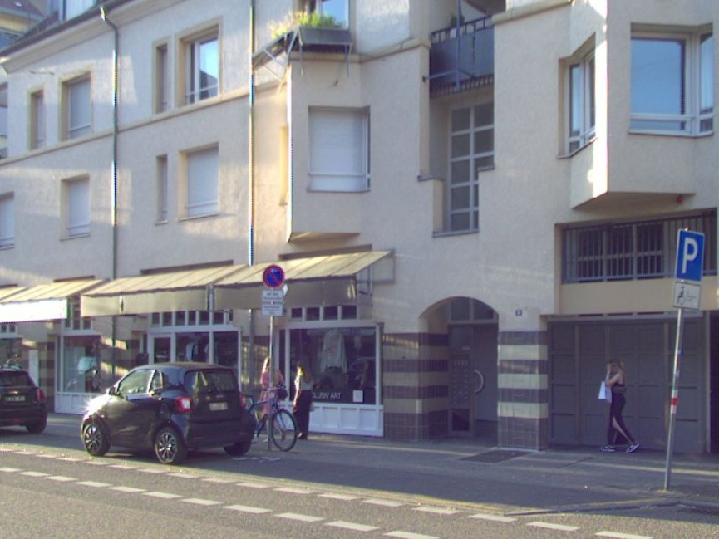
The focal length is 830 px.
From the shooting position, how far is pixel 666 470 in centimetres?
1188

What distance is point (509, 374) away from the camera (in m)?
14.3

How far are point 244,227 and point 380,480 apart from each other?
8.94 m

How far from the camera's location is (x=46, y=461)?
43.2 feet

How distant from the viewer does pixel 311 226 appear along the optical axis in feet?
54.3

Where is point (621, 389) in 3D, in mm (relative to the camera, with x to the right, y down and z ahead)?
(4370, 1946, 13731)

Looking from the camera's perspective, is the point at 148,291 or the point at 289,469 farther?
the point at 148,291

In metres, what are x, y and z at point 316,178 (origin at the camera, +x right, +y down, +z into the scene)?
(-0.87, -1.76, 16.92)

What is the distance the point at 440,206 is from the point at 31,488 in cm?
885

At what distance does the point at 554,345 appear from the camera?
15.4 m

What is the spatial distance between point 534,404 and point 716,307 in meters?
3.28

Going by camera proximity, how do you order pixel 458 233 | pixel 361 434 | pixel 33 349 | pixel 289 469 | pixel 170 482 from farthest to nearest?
pixel 33 349 → pixel 361 434 → pixel 458 233 → pixel 289 469 → pixel 170 482

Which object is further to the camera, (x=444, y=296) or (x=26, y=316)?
(x=26, y=316)

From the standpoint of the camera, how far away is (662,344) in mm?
14178

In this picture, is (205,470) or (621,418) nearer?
(205,470)

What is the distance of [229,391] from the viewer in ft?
44.5

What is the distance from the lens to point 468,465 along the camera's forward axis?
12.8 metres

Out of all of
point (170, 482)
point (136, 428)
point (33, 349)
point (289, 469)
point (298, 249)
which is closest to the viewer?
point (170, 482)

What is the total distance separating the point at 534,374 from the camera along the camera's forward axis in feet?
46.1

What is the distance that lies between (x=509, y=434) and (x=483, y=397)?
2.10m

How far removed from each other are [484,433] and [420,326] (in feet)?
8.33

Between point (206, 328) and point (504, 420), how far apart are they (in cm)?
759

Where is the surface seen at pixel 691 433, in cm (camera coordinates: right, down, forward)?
(557, 267, 1375)
